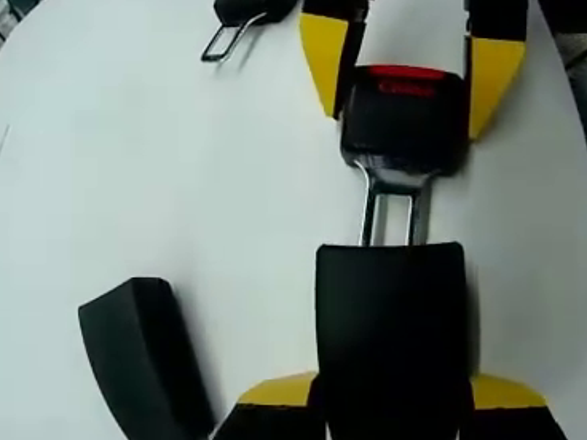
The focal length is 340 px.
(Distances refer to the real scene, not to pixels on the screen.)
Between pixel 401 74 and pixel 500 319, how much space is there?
4.34 inches

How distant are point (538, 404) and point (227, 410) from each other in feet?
0.416

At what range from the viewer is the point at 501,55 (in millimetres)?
94

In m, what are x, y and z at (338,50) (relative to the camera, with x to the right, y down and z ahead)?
(0.015, -0.066, 0.120)

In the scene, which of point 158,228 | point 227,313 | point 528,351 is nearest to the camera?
point 528,351

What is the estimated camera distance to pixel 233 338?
0.475ft

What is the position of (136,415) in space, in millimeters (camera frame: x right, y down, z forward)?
(-78, 86, 125)

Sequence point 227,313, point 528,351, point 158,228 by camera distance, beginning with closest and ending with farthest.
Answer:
point 528,351, point 227,313, point 158,228

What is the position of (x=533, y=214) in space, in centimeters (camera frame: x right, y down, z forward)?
(10.0, -0.2, 11.7)

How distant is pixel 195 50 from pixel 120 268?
0.475 feet

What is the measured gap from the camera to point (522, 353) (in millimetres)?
105

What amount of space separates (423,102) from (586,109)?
10.9cm

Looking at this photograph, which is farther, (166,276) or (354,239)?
(166,276)

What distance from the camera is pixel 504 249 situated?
0.118 meters

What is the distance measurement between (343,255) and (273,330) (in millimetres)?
54

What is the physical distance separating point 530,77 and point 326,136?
11.2 cm

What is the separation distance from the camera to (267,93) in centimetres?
17.4

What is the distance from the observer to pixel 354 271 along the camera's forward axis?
0.349 ft

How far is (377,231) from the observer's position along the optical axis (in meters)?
0.137

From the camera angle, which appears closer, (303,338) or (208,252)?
(303,338)

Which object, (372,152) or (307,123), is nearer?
(372,152)

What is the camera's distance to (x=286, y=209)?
0.152 metres

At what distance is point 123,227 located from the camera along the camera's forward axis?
0.596 feet
